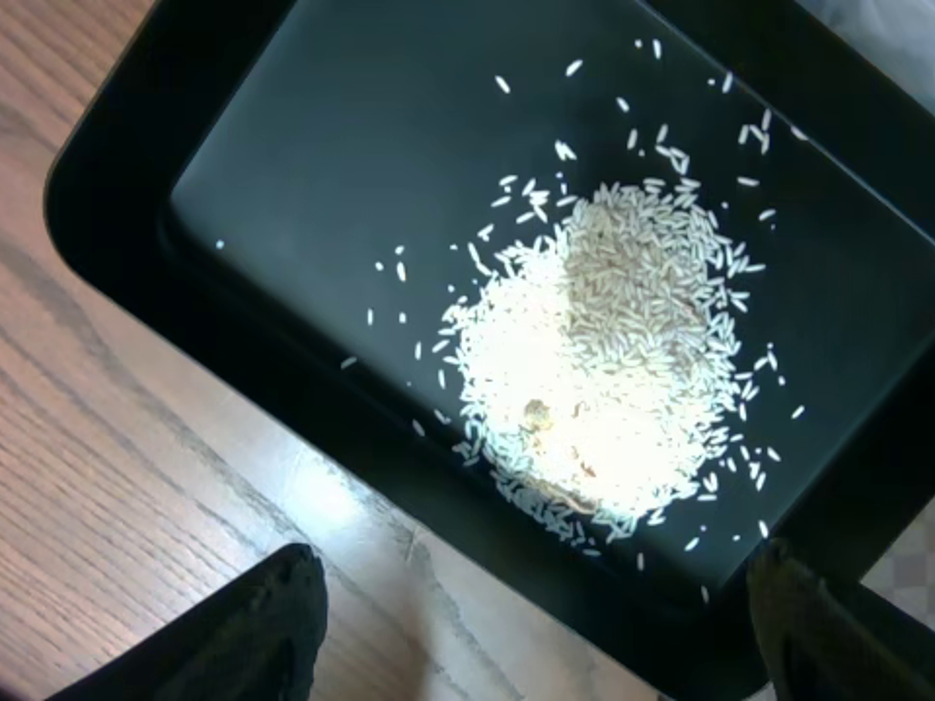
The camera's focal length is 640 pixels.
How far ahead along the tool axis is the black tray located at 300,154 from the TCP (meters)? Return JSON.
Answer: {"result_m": 0.16}
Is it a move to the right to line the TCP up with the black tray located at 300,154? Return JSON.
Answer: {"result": false}
